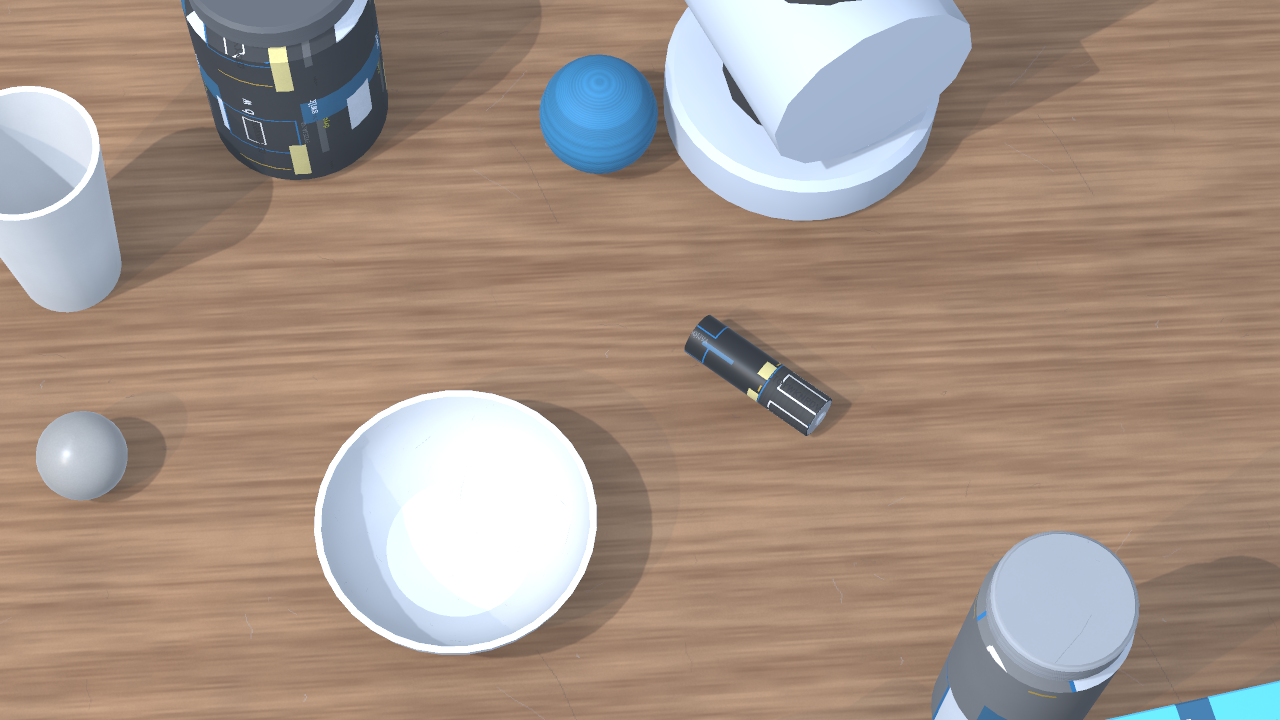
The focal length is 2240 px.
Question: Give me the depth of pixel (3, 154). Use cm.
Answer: 100.7

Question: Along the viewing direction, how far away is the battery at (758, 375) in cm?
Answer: 102.4

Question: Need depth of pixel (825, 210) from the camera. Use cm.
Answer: 107.1

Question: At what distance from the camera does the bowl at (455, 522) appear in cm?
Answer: 100.6

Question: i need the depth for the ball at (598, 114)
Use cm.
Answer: 104.4

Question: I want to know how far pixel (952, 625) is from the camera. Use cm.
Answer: 99.5

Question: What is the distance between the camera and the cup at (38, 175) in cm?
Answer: 103.0

